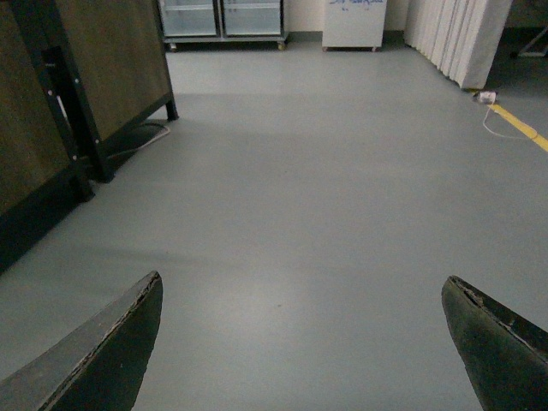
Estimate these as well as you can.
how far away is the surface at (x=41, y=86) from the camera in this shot Approx. 942 mm.
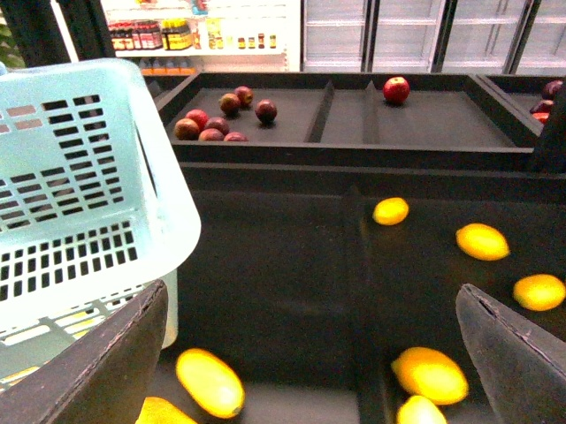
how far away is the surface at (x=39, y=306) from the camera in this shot Approx. 179 mm.
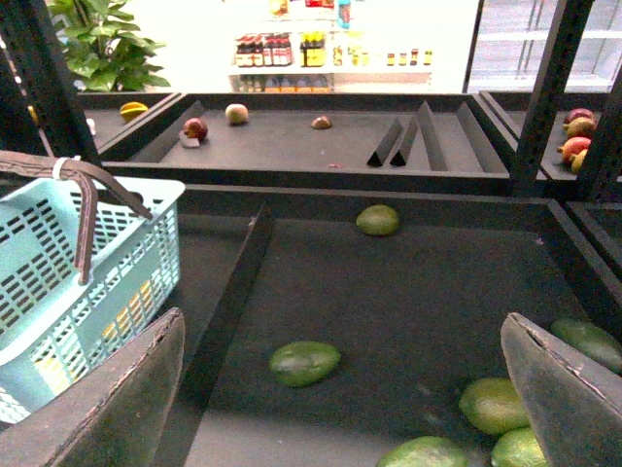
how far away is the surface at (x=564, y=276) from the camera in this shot Approx. 717 mm.
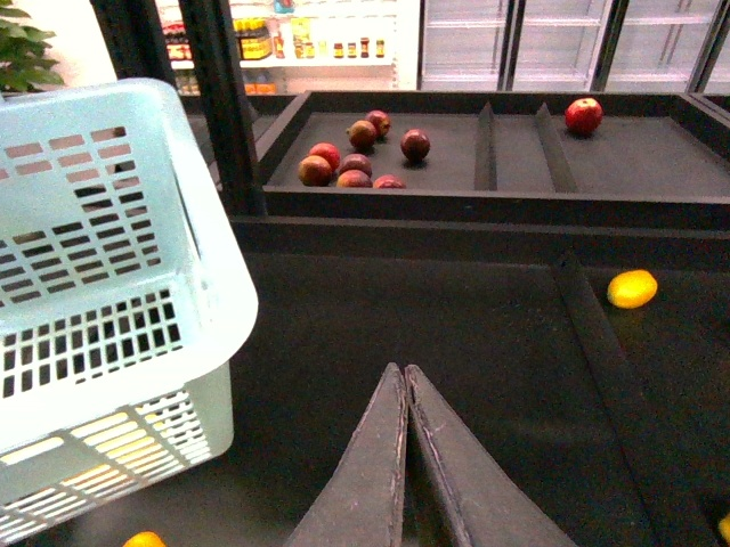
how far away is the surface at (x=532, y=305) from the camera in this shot Approx. 746 mm.
